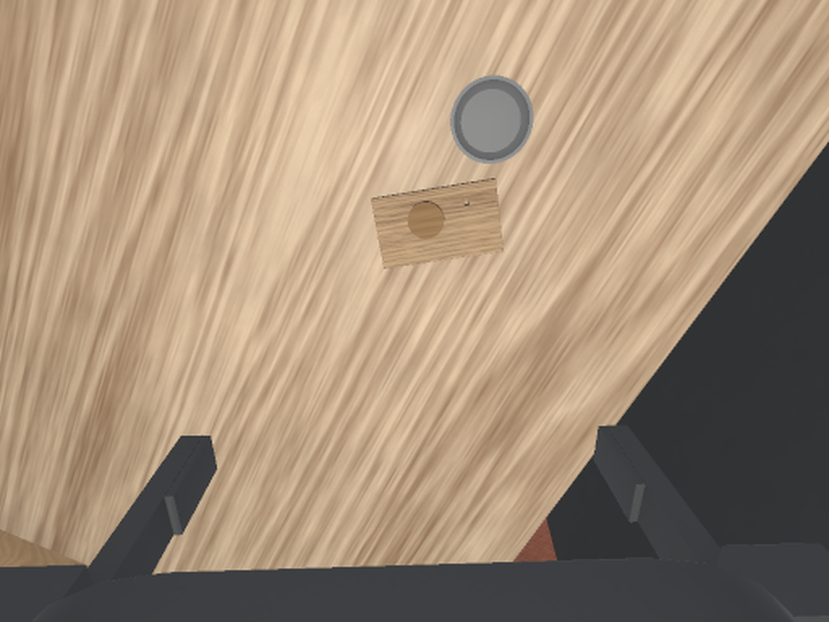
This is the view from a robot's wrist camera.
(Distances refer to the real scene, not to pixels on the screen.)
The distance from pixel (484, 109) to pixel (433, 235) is 3.8 inches.
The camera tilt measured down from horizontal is 71 deg.
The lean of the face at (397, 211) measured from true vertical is 90 deg.
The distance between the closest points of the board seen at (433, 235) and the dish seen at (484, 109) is 0.4 inches.
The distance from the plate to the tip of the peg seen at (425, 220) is 0.3 inches.
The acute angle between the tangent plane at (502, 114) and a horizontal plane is 0 deg.
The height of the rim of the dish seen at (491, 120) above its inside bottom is 0.3 inches.
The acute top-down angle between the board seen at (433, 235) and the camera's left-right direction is 9 deg.
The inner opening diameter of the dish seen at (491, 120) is 2.1 inches.
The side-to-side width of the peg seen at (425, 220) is 1.1 inches.
